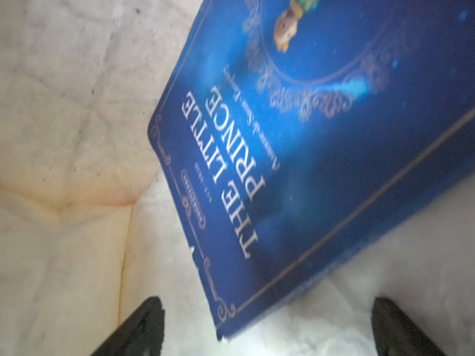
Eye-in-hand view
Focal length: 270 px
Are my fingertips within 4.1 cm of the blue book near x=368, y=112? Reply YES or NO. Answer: NO
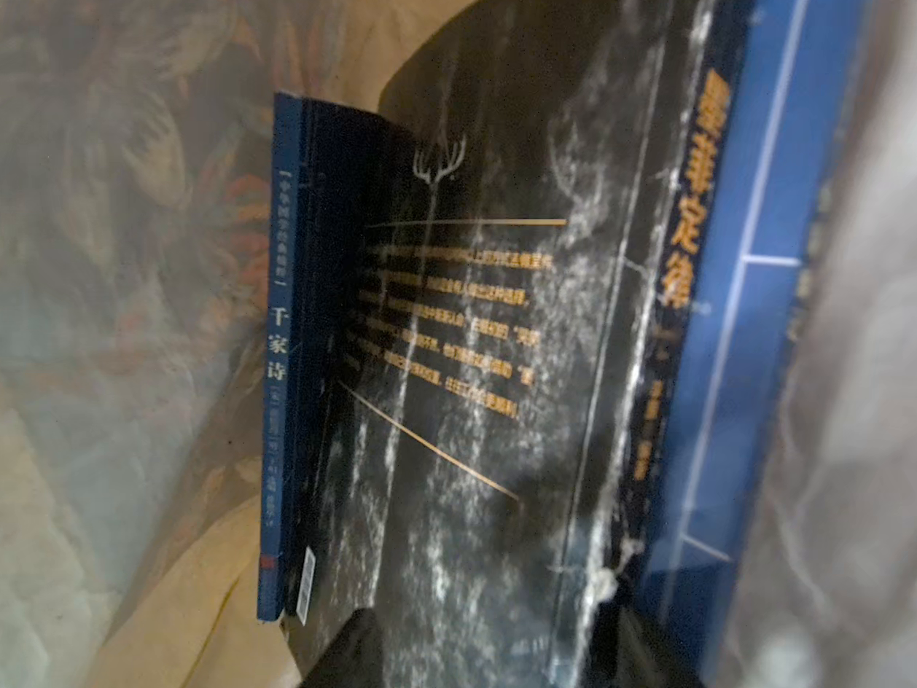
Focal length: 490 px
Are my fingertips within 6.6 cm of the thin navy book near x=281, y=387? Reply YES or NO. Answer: NO
